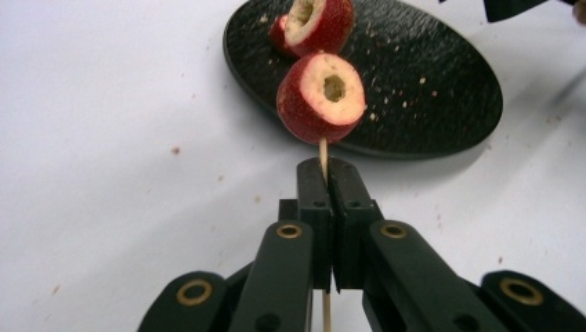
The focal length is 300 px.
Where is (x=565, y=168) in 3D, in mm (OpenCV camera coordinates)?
(195, 1, 213)

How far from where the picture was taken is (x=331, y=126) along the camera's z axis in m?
0.09

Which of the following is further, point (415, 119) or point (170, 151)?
point (415, 119)

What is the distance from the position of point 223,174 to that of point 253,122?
45 millimetres

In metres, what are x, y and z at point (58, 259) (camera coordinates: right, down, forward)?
(-0.103, 0.041, 0.130)

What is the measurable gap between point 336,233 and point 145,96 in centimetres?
17.1

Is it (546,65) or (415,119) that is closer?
(415,119)

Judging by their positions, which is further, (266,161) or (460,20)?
(460,20)

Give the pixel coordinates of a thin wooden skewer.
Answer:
[322, 148]

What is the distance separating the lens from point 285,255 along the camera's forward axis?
0.06 metres

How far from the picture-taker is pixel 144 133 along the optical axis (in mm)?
177

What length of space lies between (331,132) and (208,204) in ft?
0.30

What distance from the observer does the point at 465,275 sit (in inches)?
5.96

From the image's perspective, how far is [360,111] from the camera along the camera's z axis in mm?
89

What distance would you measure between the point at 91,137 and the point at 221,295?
0.16 metres

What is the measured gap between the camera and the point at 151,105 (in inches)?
7.52

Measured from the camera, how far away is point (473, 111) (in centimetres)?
20.7

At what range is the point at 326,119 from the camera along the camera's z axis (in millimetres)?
86
